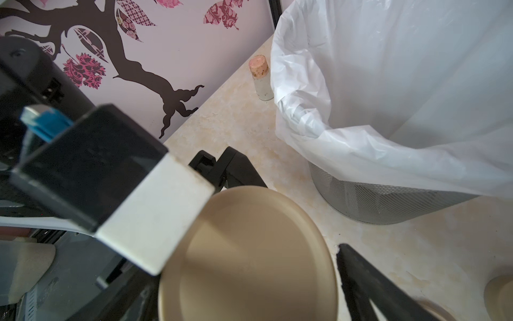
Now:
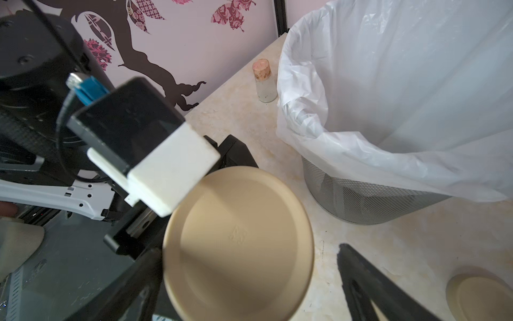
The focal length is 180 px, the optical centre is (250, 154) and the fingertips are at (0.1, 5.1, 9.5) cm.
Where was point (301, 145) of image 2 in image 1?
[302, 146]
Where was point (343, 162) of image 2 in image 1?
[352, 163]
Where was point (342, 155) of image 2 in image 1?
[350, 156]
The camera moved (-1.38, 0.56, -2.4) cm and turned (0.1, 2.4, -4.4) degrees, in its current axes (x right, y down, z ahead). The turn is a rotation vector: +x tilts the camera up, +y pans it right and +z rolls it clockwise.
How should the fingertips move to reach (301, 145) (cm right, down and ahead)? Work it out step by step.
In image 1: (302, 146)
Lens distortion: small
Without the rotation = (302, 146) rotated by (-0.1, -2.4, 4.4) degrees = (294, 150)
Parallax in x = 294 - 301 = -7 px, too small to triangulate
Depth ≈ 19.3 cm
Right of the camera = (x - centre x) × depth / focal length = (301 - 250) × 19.3 / 180 = 5.5 cm
Down from the camera = (y - centre y) × depth / focal length = (145 - 154) × 19.3 / 180 = -1.0 cm
Offset = (right, down, depth) - fingertips = (5.5, -1.0, 19.3) - (0.1, 5.1, 9.5) = (5.4, -6.1, 9.8) cm
Between the fingers? no
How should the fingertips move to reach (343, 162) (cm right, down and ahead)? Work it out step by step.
In image 1: (352, 163)
Lens distortion: small
Without the rotation = (352, 163) rotated by (-0.1, -2.4, 4.4) degrees = (341, 170)
Parallax in y = 170 - 162 = 8 px, too small to triangulate
Depth ≈ 15.6 cm
Right of the camera = (x - centre x) × depth / focal length = (343 - 250) × 15.6 / 180 = 8.1 cm
Down from the camera = (y - centre y) × depth / focal length = (162 - 154) × 15.6 / 180 = 0.7 cm
Offset = (right, down, depth) - fingertips = (8.1, 0.7, 15.6) - (0.1, 5.1, 9.5) = (8.0, -4.4, 6.1) cm
Between the fingers? no
